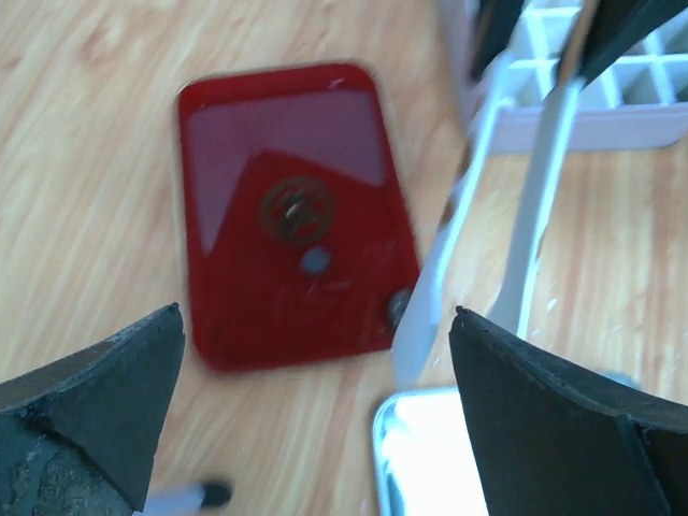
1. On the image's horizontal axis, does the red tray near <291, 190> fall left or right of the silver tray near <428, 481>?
Left
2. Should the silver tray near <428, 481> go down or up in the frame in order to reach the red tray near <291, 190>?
Up
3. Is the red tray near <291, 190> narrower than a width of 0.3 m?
Yes
